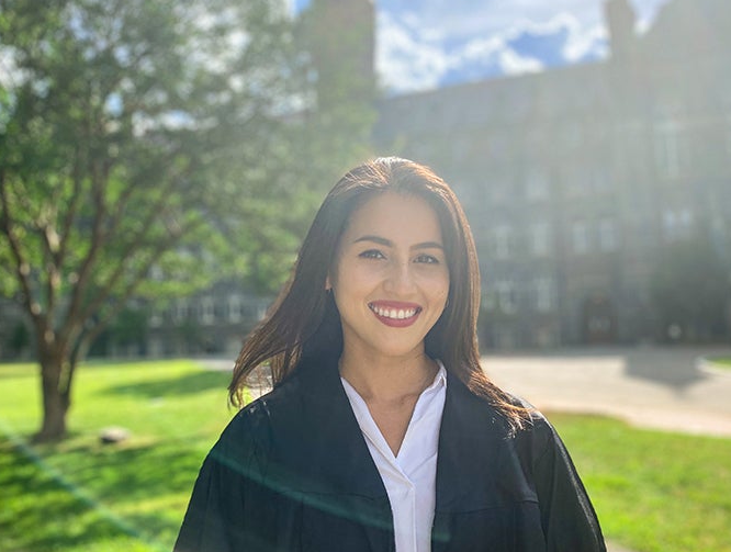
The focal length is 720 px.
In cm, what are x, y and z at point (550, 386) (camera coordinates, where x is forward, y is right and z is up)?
(2148, 548, -328)

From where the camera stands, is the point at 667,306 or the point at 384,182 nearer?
the point at 384,182

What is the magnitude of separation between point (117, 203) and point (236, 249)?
2.63m

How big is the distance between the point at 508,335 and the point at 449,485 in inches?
1944

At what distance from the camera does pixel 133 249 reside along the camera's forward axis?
14.1m

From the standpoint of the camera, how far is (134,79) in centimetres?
1136

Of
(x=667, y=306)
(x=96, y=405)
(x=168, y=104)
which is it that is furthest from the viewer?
(x=667, y=306)

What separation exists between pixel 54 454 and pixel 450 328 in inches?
480

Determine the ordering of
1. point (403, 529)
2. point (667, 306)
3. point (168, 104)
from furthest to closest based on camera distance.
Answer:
point (667, 306), point (168, 104), point (403, 529)

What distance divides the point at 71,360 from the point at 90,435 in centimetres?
160

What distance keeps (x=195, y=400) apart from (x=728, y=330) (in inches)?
1247

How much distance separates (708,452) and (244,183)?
895cm

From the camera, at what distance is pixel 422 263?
2.12 metres

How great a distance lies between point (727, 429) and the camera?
43.8 ft

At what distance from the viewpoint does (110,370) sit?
3833cm

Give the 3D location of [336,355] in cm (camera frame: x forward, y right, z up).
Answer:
(218, -9, -24)

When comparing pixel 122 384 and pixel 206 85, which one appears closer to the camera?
pixel 206 85

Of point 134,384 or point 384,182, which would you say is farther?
point 134,384

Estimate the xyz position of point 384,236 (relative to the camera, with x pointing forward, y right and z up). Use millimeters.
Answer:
(2081, 55, 114)

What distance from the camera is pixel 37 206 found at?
1423cm

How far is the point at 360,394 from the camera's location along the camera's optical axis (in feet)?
6.90

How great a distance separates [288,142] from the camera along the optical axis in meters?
13.3

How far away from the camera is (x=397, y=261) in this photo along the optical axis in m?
2.08
